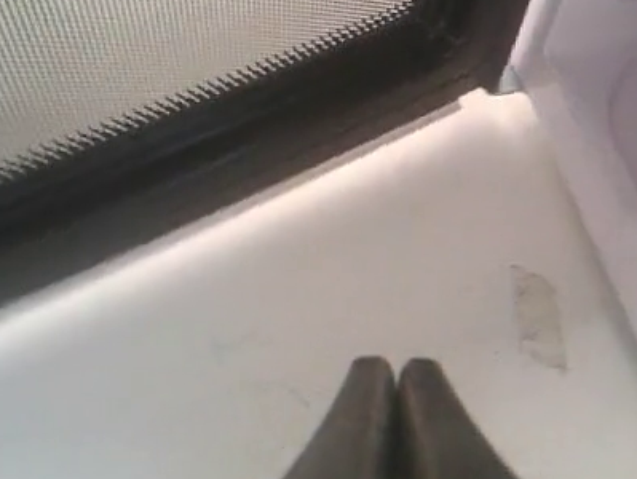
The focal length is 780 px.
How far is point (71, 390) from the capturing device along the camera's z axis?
0.328m

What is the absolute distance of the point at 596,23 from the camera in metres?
0.349

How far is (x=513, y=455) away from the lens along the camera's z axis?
33.1 centimetres

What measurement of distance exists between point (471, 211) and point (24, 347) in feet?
0.689

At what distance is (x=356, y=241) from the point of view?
1.223ft

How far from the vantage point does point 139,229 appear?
1.185ft

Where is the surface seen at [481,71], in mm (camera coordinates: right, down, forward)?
(80, -83, 381)

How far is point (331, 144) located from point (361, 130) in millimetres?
17

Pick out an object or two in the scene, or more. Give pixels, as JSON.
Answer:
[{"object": "door", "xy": [149, 21]}]

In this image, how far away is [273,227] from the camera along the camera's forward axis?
37.2 centimetres

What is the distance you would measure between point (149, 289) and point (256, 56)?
11.2 cm

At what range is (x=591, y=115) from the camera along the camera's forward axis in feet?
1.217

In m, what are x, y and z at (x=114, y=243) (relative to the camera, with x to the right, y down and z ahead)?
(-0.090, 0.002, 0.358)

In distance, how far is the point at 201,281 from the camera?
356 millimetres

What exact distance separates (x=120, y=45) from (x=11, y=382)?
13.9cm
